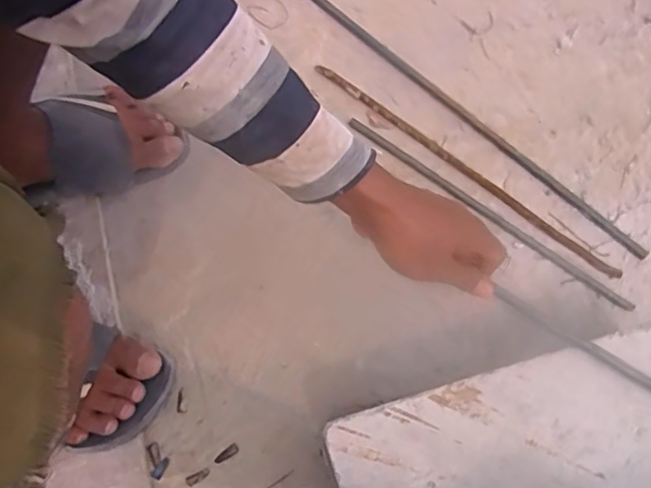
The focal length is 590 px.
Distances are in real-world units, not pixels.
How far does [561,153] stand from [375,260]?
259 mm

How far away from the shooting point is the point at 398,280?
0.65 metres

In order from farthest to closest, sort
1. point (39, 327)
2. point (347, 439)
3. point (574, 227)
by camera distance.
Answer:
1. point (574, 227)
2. point (347, 439)
3. point (39, 327)

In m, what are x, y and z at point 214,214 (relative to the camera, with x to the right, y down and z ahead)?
(-0.125, -0.033, 0.657)

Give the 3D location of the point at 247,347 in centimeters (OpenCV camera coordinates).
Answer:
(-8.2, 10.9, 61.4)

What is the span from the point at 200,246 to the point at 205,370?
0.13 m

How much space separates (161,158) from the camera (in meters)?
0.66

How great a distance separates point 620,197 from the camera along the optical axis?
680 mm

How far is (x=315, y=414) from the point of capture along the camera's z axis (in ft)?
1.93

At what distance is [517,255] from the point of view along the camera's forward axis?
655mm

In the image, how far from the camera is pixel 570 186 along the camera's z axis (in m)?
0.68

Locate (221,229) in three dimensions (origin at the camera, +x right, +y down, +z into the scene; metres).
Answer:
(-0.116, -0.016, 0.650)

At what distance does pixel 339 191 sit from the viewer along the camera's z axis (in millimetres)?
438

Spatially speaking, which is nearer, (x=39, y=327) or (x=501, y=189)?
(x=39, y=327)

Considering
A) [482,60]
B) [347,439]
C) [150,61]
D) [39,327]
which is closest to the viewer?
[39,327]

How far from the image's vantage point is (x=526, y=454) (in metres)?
0.49

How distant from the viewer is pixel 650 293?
64.0 cm

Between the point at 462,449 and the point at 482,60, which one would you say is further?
the point at 482,60

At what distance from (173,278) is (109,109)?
205 mm

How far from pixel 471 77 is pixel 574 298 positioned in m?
0.29

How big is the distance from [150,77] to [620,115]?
0.57 metres

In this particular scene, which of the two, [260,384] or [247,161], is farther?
[260,384]

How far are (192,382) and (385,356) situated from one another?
201 mm
